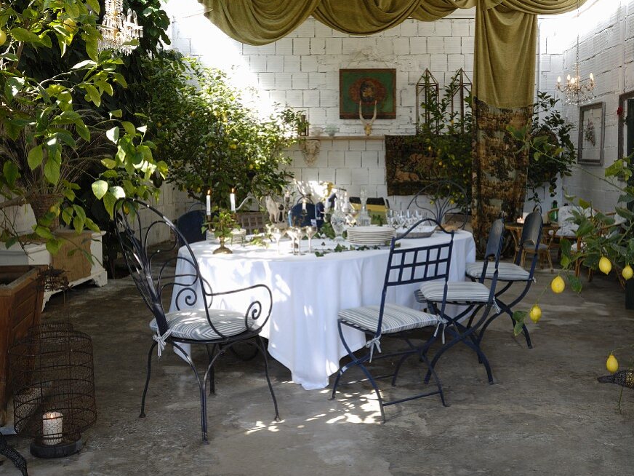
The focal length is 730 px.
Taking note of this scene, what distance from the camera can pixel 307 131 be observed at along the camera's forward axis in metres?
10.7

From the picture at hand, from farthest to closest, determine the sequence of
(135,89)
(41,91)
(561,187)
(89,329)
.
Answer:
(561,187) > (135,89) > (89,329) > (41,91)

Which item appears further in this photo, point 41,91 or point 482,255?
point 482,255

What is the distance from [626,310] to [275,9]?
13.6 ft

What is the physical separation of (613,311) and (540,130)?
3.99 metres

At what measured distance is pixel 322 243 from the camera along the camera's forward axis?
4.79m

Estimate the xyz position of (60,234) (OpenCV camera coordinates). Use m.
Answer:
(-2.27, -0.03, 6.52)

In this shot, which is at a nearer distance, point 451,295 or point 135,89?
point 451,295

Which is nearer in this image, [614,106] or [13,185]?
[13,185]

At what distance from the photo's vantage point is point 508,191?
350 inches

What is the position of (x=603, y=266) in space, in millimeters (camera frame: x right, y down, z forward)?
(1002, 98, 2505)

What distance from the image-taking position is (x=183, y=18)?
1095 centimetres

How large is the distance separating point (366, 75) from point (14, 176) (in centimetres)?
831

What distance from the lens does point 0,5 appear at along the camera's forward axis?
295 centimetres

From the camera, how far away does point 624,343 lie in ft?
17.2

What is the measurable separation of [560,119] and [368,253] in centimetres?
665

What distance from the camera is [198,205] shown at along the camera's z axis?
11.2 metres

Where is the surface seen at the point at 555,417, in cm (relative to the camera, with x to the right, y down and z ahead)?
(123, 93, 373)

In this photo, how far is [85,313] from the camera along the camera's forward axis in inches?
257

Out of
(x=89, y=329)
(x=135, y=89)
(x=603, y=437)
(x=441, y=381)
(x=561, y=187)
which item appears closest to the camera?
(x=603, y=437)

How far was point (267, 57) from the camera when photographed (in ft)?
35.6

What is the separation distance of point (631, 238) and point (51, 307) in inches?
218

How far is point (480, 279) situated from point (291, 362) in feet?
4.81
